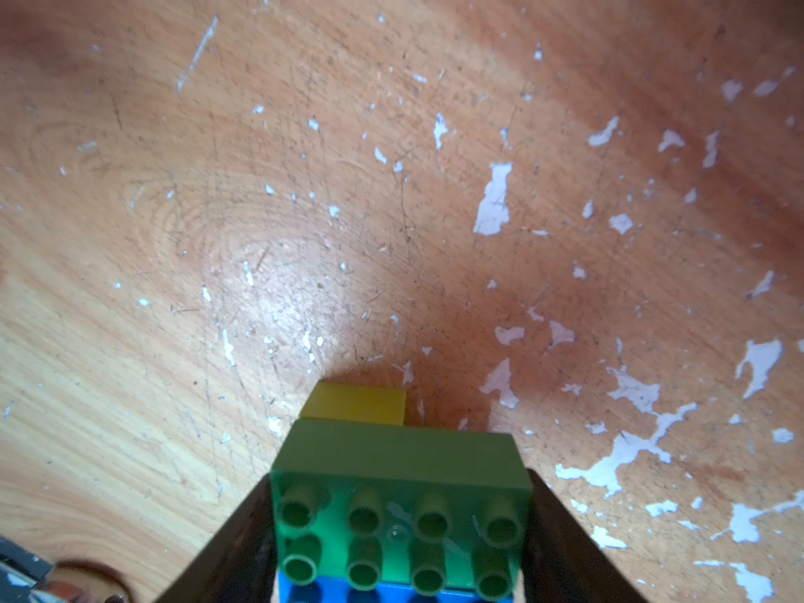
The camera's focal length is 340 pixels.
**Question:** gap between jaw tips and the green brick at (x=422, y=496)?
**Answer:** 0.017 m.

